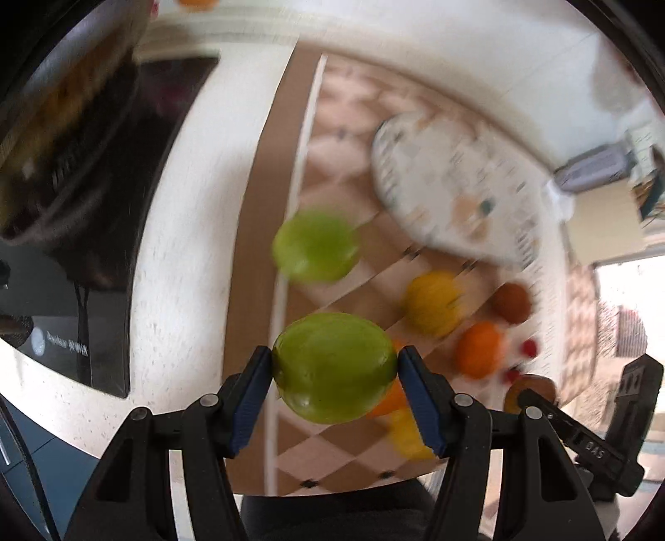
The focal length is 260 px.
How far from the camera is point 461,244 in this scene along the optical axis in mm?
265

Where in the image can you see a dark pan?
(62, 124)

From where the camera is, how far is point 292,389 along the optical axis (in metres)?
0.102

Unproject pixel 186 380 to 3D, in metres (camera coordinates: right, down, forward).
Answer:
(-0.129, 0.086, 0.184)

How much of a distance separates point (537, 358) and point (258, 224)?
46.9 cm

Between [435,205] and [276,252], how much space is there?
19.0cm

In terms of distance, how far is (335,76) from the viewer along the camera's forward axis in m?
0.260

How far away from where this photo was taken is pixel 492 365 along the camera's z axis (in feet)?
0.738

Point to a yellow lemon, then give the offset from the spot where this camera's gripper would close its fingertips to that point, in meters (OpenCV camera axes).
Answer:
(432, 301), offset (0.083, -0.019, 0.073)

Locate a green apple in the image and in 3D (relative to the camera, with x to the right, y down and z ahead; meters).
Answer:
(332, 366), at (-0.001, 0.034, 0.099)

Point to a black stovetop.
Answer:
(83, 232)

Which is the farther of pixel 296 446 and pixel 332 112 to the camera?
pixel 332 112

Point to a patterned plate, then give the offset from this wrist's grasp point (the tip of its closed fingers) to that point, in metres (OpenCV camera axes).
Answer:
[449,183], offset (0.145, -0.159, 0.149)

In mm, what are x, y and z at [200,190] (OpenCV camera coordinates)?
(-125, -85, 203)

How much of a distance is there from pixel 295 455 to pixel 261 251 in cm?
19.5

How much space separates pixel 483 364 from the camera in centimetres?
22.4

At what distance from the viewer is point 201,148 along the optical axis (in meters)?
0.205

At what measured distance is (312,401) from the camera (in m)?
0.099

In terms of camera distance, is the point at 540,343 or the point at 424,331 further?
the point at 540,343

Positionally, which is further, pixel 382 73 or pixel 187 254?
pixel 382 73

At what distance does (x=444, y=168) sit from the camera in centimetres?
28.0

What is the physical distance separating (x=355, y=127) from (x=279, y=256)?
18.8 cm

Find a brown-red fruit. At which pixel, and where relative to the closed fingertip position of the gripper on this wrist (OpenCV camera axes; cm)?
(512, 301), offset (20.7, -1.3, 11.3)
